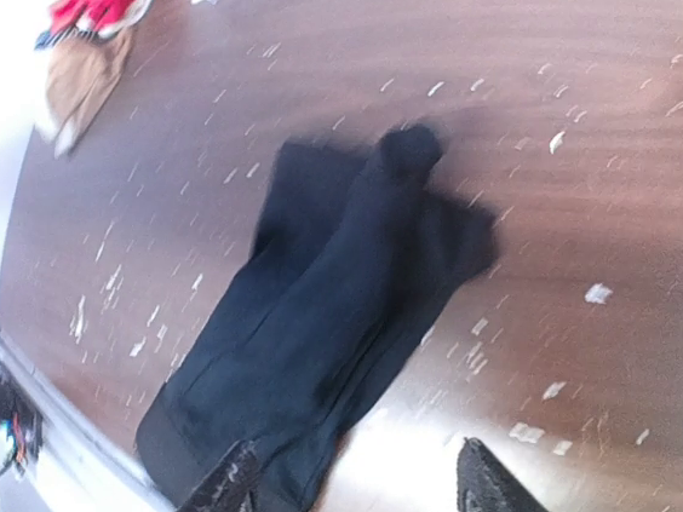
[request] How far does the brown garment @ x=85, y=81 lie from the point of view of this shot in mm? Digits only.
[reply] 361
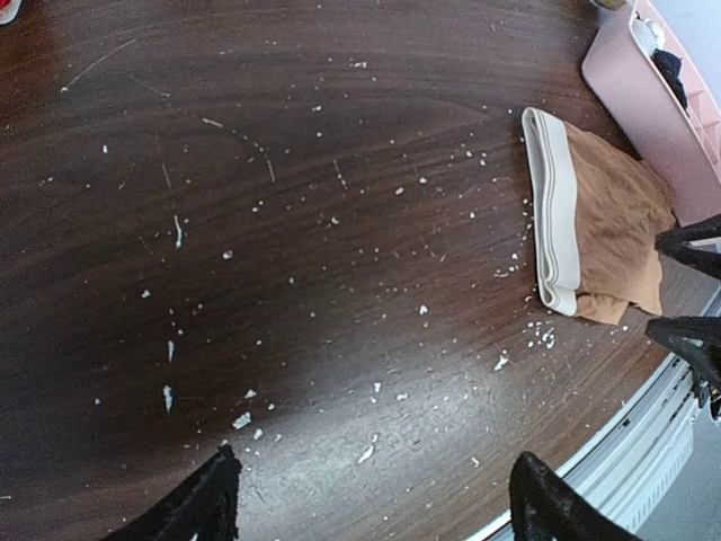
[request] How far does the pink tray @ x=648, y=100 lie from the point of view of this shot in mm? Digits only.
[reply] 290
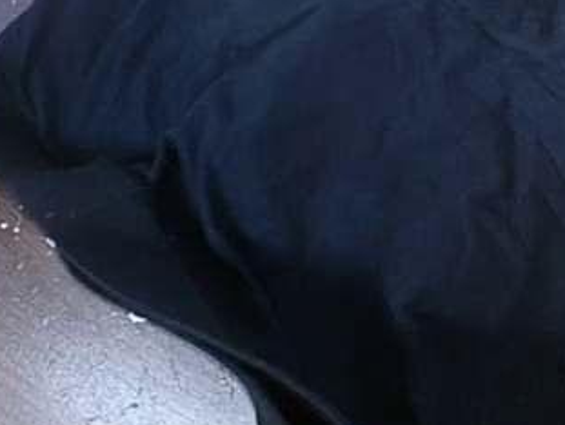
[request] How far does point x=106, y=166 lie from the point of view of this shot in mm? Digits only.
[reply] 241
